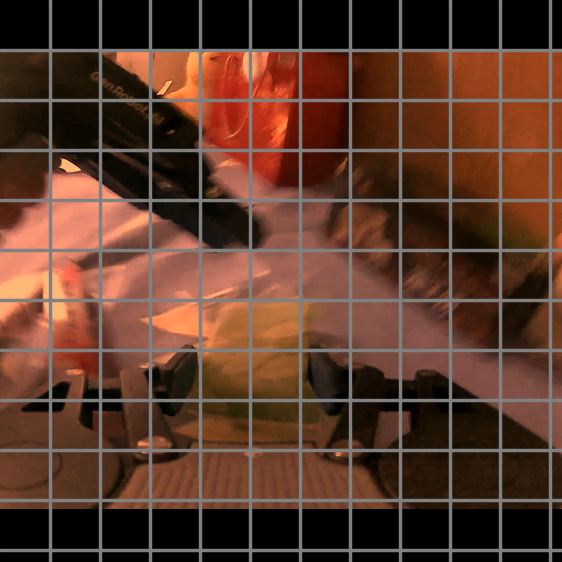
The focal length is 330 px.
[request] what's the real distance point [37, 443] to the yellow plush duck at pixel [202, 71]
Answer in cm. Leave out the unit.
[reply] 58.8
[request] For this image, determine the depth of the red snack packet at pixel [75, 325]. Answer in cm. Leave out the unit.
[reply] 16.1
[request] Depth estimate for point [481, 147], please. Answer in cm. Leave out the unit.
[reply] 31.0
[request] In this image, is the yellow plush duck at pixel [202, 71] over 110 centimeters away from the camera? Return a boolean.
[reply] false
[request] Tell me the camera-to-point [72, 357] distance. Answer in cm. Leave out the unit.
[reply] 14.7
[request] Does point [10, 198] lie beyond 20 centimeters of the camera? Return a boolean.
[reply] false
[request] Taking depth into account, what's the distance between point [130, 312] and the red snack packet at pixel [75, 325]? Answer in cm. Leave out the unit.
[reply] 3.8
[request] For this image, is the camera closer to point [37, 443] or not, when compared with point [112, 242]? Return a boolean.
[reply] true
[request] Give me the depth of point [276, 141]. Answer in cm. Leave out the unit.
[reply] 39.8
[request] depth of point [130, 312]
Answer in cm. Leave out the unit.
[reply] 19.0
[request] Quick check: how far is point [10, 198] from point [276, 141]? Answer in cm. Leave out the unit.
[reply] 34.3
